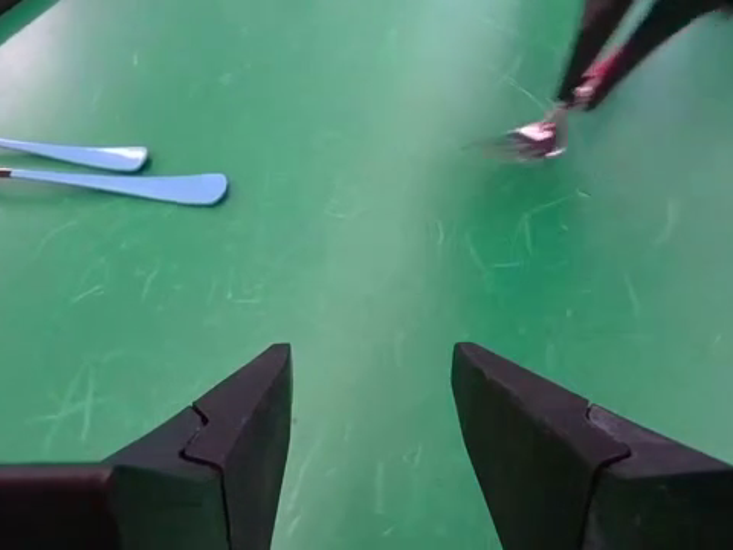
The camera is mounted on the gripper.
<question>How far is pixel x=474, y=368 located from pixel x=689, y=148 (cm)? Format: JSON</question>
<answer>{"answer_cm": 26.6}</answer>
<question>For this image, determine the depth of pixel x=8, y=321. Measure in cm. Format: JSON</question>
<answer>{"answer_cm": 20.4}</answer>
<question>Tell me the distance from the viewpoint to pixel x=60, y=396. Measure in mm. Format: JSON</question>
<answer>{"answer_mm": 187}</answer>
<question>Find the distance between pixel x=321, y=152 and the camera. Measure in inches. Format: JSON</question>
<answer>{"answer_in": 10.7}</answer>
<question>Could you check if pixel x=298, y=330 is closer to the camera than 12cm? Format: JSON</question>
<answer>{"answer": false}</answer>
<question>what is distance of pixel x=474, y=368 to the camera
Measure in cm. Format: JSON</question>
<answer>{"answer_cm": 9.4}</answer>
